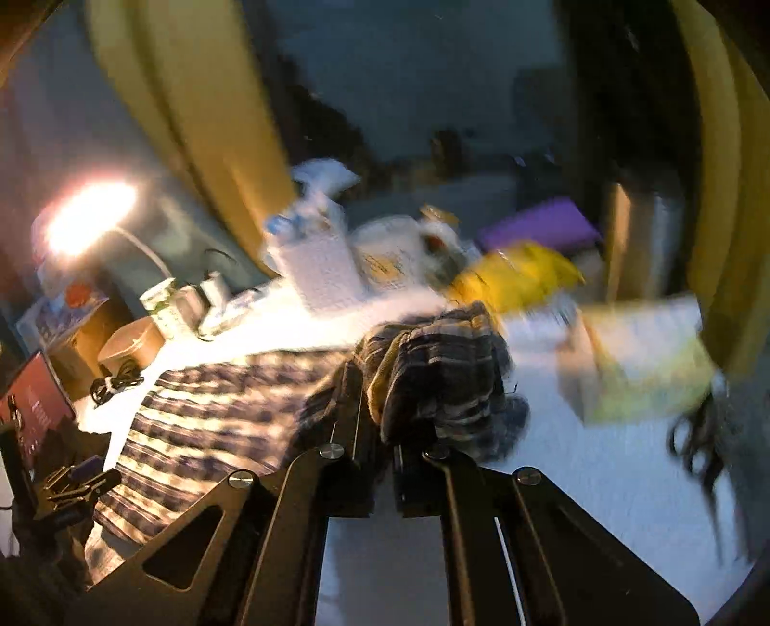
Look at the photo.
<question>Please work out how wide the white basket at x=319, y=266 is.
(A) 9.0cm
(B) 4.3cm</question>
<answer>A</answer>
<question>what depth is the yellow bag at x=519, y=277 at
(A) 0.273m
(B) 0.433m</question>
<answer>A</answer>
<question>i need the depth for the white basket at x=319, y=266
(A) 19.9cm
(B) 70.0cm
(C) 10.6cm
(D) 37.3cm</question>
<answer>D</answer>
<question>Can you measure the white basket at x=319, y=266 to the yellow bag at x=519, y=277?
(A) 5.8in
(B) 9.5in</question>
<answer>B</answer>
